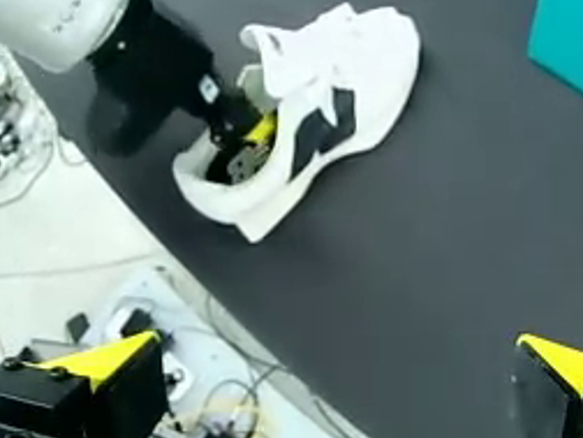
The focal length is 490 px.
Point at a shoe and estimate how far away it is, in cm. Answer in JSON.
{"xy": [334, 77], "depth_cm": 45.1}
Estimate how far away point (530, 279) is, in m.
0.431
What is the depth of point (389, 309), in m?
0.446
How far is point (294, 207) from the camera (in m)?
0.497
